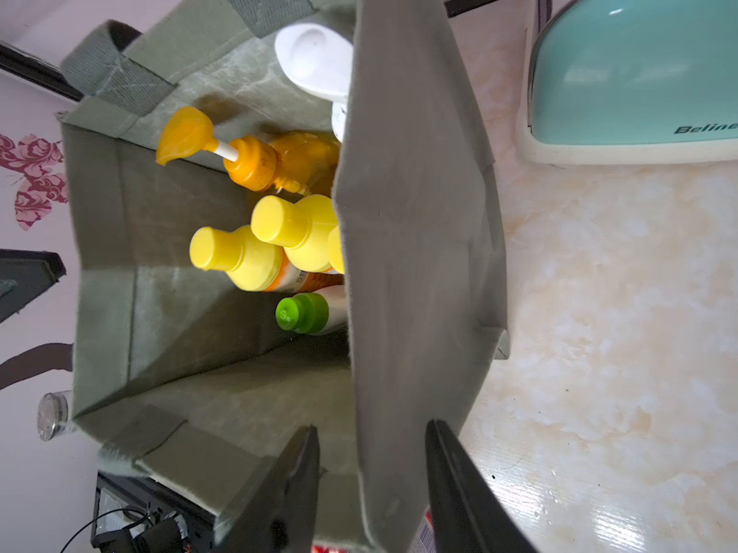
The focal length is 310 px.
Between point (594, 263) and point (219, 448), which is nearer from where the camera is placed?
point (219, 448)

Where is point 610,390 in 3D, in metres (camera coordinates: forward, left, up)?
(0.298, -0.232, -0.101)

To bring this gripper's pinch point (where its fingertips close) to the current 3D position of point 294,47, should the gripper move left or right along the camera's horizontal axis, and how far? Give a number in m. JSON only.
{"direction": "left", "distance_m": 0.032}

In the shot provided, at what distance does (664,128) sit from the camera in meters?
0.239

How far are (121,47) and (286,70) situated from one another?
120 millimetres

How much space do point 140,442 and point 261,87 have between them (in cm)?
21.1

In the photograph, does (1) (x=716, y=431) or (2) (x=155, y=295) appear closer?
(2) (x=155, y=295)

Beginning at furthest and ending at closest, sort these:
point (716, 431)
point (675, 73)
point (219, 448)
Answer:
point (716, 431)
point (675, 73)
point (219, 448)

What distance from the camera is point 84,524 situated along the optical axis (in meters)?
0.712

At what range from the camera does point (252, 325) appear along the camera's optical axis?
298mm

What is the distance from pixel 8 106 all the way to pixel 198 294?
2.290ft

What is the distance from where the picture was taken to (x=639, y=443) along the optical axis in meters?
0.287

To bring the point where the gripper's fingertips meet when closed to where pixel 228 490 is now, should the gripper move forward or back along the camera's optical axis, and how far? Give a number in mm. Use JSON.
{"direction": "forward", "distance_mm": 44}

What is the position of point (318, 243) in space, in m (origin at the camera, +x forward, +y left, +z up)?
(0.214, 0.035, 0.022)

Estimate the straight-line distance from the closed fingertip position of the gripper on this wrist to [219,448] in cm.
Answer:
11.0

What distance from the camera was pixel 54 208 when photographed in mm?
639

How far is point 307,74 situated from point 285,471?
130 mm

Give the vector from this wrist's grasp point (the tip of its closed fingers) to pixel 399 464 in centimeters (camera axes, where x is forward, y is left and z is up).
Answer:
(1.0, -0.9, -1.2)

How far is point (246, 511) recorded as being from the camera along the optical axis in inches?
2.62

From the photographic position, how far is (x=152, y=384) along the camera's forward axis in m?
0.233

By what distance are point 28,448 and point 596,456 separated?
0.957m

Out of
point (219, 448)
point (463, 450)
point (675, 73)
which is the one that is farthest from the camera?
point (675, 73)

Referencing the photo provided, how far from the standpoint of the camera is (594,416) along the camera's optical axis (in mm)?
303

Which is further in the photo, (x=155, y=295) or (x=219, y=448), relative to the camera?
(x=155, y=295)

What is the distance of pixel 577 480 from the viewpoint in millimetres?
307

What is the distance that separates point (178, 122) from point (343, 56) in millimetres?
138

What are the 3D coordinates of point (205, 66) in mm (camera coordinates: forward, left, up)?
(180, 96, 116)
